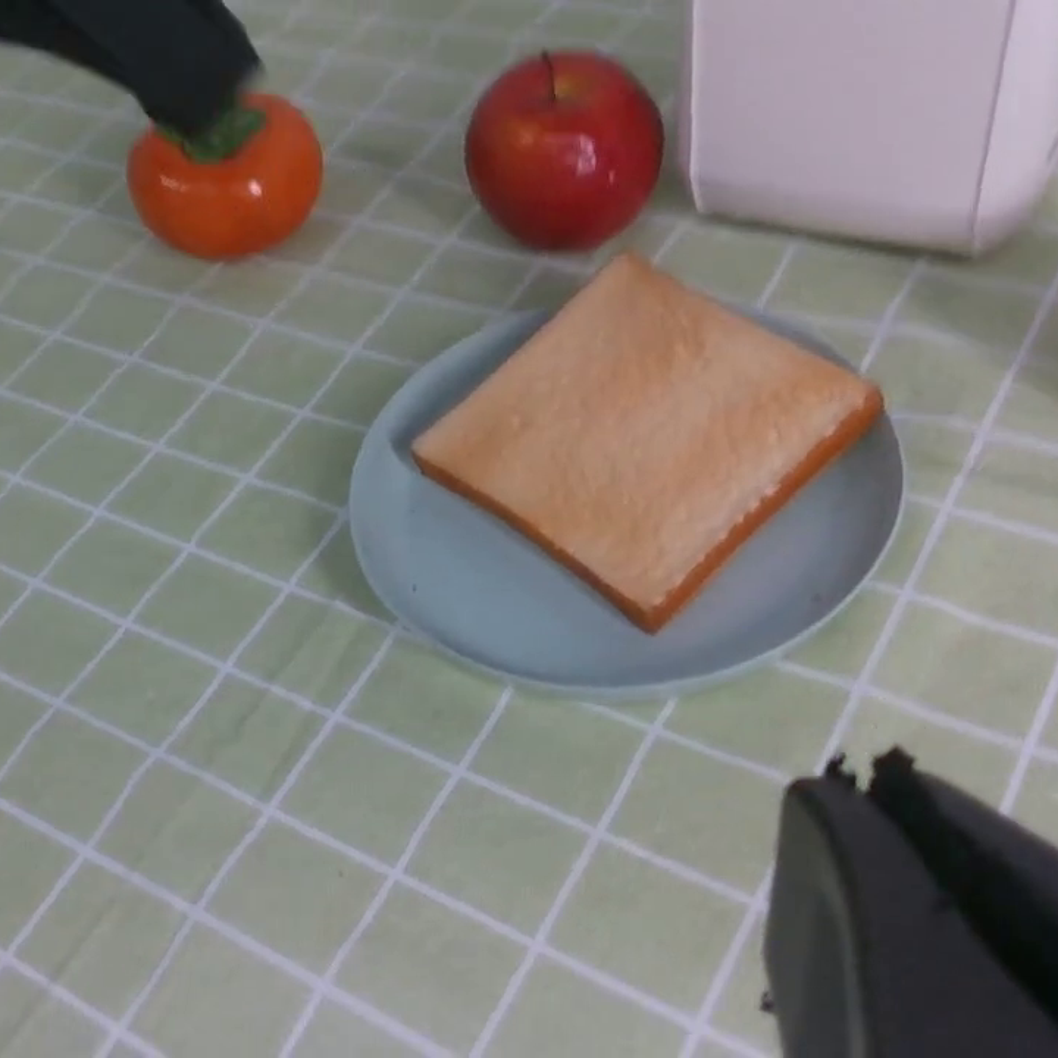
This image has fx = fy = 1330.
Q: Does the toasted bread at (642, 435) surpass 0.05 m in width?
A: yes
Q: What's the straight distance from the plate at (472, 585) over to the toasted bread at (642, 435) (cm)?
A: 7.8 cm
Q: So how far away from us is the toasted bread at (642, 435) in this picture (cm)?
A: 45.6 cm
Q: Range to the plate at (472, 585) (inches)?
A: 18.2 in
